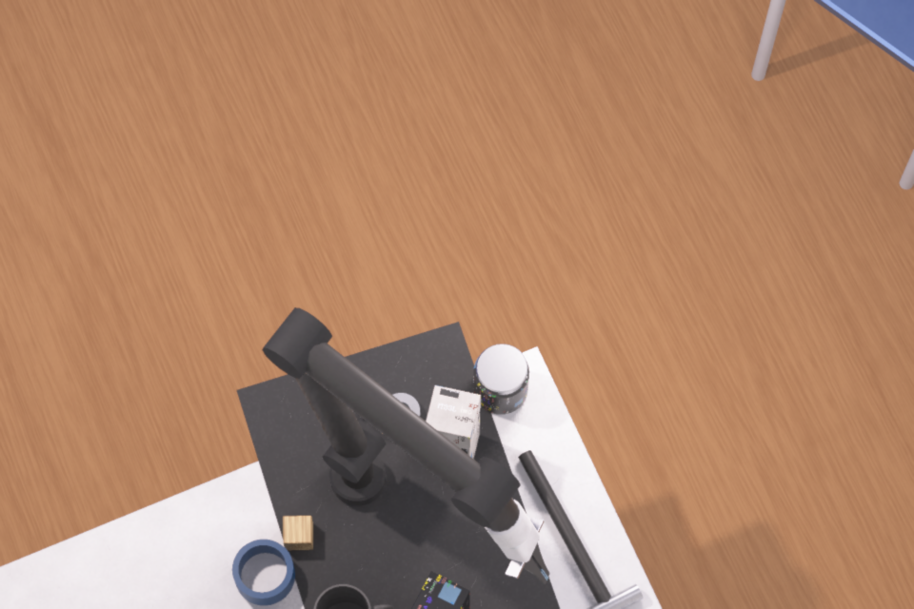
[request] Tell me the distance from the camera to the point at (856, 481). No need to be exact.
[reply] The point at (856, 481) appears at a camera distance of 4.4 m.
[request] Find out if the cube at (298, 533) is farther than 7.9 m from the camera
Answer yes or no.
[reply] no
[request] Distance of the point at (460, 599) from the lens? No need to be exact.
[reply] The point at (460, 599) has a depth from the camera of 3.4 m.
[request] Compute the depth of the jar at (501, 379) in camera coordinates. No need to be exact.
[reply] The jar at (501, 379) has a depth from the camera of 3.6 m.
[request] How far off is the point at (472, 603) from whoever took this picture? No need to be exact.
[reply] The depth of the point at (472, 603) is 3.6 m.
[request] I'm checking: the point at (521, 391) further than 6.4 m from the camera? Answer yes or no.
[reply] no
[request] Which is the more distant of the point at (614, 599) and the point at (316, 163)?
[reply] Comparing the point at (316, 163) and the point at (614, 599), the more distant object is the point at (316, 163).
[request] Tell me the distance between the cube at (298, 533) and the jar at (501, 379). No need to be exact.
[reply] The direct distance between the cube at (298, 533) and the jar at (501, 379) works out to 0.4 m.
